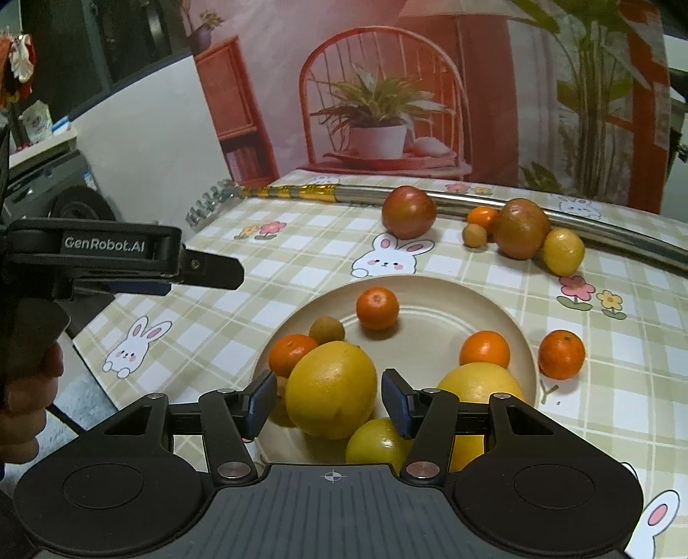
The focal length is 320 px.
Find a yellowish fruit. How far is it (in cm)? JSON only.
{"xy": [330, 393], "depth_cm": 16.2}
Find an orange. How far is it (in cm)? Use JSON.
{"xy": [486, 346], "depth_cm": 19.1}
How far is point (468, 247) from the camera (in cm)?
34.4
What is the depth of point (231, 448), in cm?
6.5
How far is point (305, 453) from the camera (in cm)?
19.2
